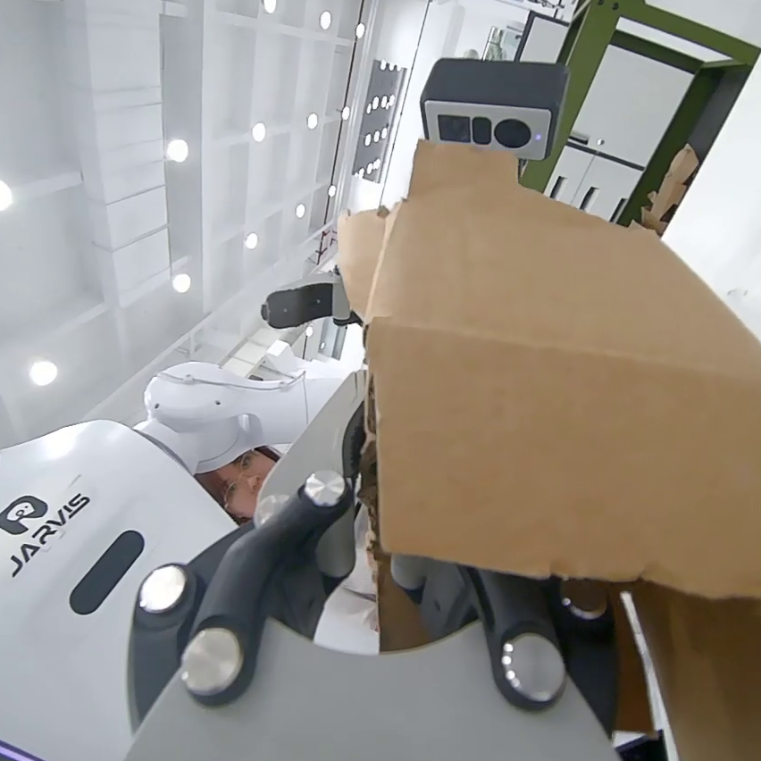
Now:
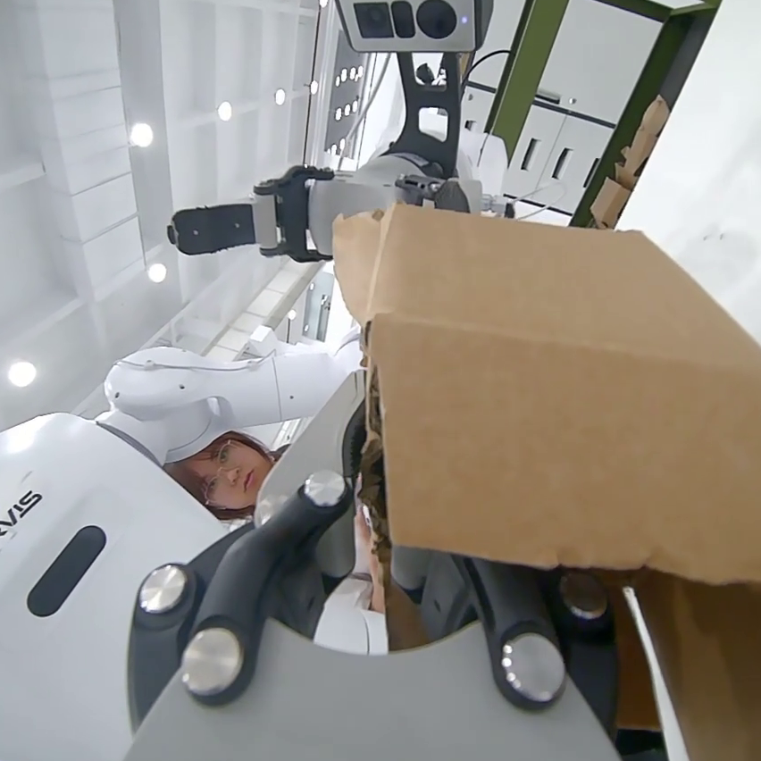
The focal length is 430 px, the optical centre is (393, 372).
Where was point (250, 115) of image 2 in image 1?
[282, 137]
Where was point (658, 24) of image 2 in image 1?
[690, 75]
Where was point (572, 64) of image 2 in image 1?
[604, 109]
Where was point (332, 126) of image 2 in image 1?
[361, 151]
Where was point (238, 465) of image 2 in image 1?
[258, 473]
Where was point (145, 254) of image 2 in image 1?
[171, 264]
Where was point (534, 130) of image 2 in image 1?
[563, 169]
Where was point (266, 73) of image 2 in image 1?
[301, 98]
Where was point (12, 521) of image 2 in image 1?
[61, 521]
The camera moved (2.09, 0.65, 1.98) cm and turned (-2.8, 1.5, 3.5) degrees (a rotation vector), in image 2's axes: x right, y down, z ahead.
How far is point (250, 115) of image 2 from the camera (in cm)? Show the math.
In image 1: (282, 137)
Lens distortion: small
Without the rotation = (282, 137) rotated by (2.8, -1.5, -3.5) degrees = (251, 115)
Disparity in x = 251 − 250 = 1 px, too small to triangulate
Depth by eye ≈ 519.0 cm
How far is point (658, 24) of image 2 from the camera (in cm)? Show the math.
In image 1: (690, 75)
Lens distortion: too large to triangulate
Depth by eye ≈ 81.5 cm
